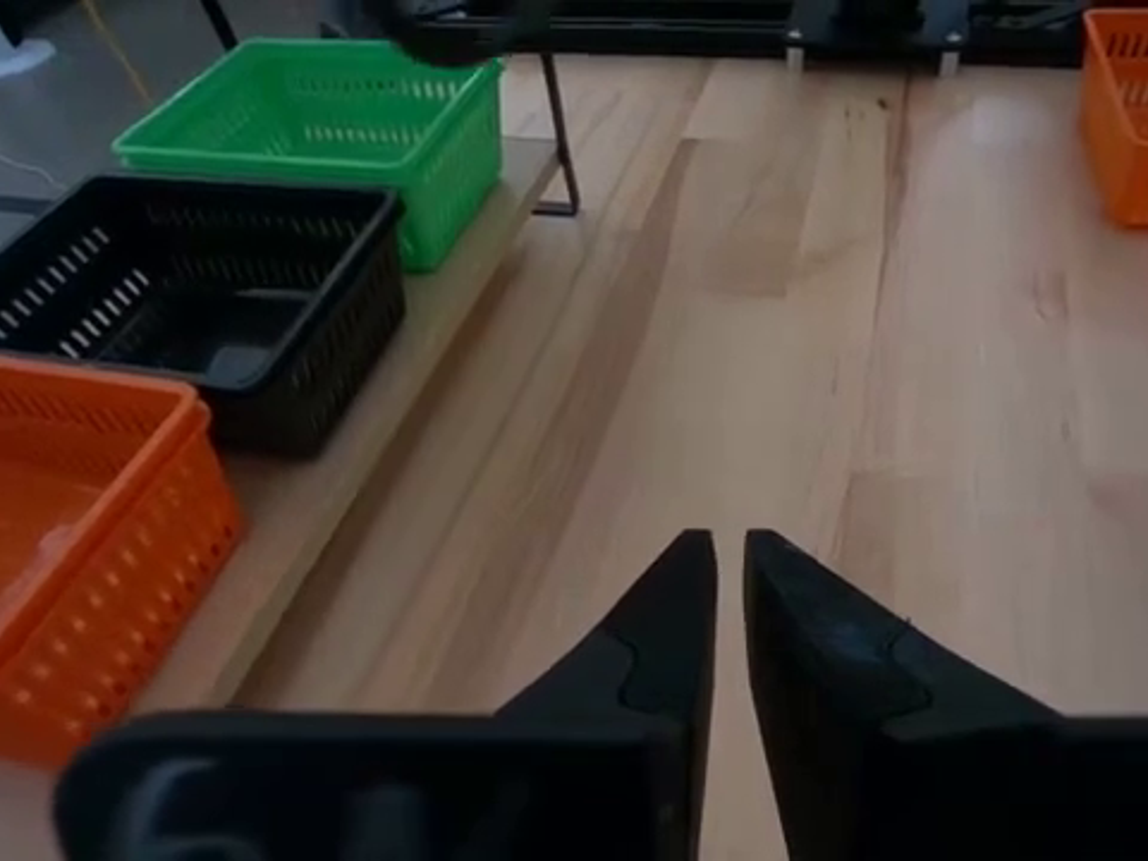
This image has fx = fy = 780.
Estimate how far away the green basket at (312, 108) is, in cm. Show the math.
Physical size ≈ 15.6 cm
Edges: (202, 74), (494, 181)
Size in the image = √((494 - 202)² + (181 - 74)²) = 311 px
Distance = focal length · physical size / size in the image = 780 · 15.6 / 311 = 39.1 cm
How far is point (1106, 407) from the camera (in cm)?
34.3
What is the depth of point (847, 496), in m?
0.33
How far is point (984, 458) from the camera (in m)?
0.33
